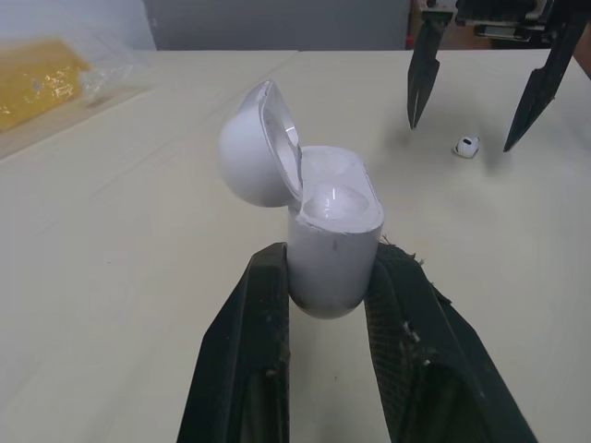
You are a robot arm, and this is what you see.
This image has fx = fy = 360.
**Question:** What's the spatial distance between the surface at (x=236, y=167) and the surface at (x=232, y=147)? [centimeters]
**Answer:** Looks like 0.4 cm.

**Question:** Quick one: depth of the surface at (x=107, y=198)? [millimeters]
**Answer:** 278 mm from the camera.

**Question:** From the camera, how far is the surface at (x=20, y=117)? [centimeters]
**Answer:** Roughly 41.7 cm from the viewpoint.

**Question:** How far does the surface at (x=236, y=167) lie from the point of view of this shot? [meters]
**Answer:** 0.071 m.

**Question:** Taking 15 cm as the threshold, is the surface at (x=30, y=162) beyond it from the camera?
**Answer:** Yes.

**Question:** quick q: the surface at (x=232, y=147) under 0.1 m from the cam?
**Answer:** Yes.

